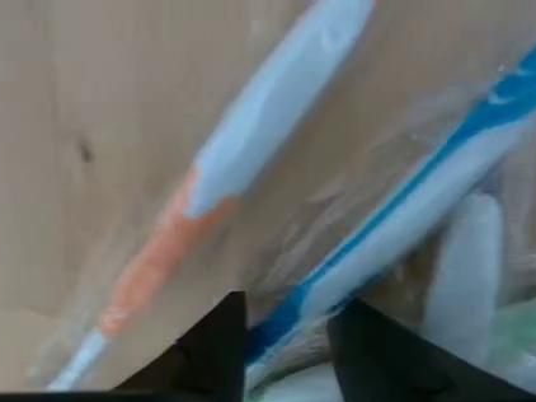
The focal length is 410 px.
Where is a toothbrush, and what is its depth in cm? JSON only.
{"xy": [264, 113], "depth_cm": 7.9}
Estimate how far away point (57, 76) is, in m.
0.092
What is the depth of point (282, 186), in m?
0.090
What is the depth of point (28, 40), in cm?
9.0
